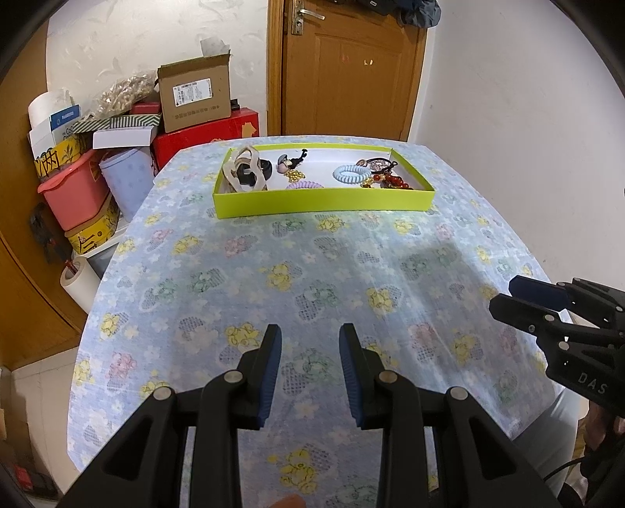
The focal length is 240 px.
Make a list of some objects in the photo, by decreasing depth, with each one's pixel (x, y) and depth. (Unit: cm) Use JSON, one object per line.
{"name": "red box", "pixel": [243, 123], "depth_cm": 74.1}
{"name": "brown cardboard box", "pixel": [195, 91], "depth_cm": 57.2}
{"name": "light blue plastic bin", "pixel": [129, 174], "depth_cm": 55.9}
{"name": "red box", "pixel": [151, 107], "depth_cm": 50.0}
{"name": "black hair tie", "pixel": [378, 162], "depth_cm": 36.9}
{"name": "light blue coil hair tie", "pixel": [346, 174], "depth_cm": 34.3}
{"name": "red bead bracelet", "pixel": [386, 180], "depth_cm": 32.1}
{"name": "yellow-green shallow box", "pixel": [228, 203], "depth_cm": 25.1}

